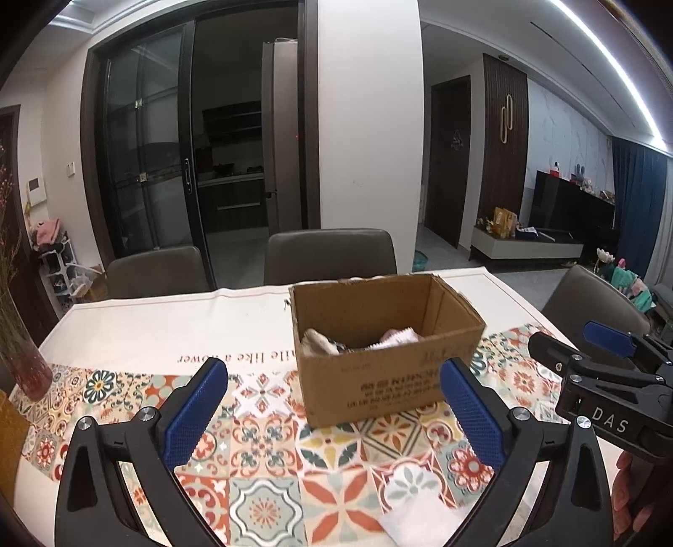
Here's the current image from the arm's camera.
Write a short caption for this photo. A gripper's-eye view of a home dining area, with dark chairs around a table covered in a colourful patterned cloth.
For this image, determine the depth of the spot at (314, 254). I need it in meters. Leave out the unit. 0.715
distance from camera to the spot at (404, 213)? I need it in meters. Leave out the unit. 1.455
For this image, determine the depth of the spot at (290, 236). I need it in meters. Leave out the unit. 0.707
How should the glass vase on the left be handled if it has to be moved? Grip it gently around its body and keep it upright, since it could break and the tall stems could tip it over.
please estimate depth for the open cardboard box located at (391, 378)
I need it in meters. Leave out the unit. 0.287
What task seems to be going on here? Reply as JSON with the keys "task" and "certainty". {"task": "putting cloth items into a box or taking them out on a table", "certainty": "medium"}
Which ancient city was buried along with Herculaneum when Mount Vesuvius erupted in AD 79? Pompeii
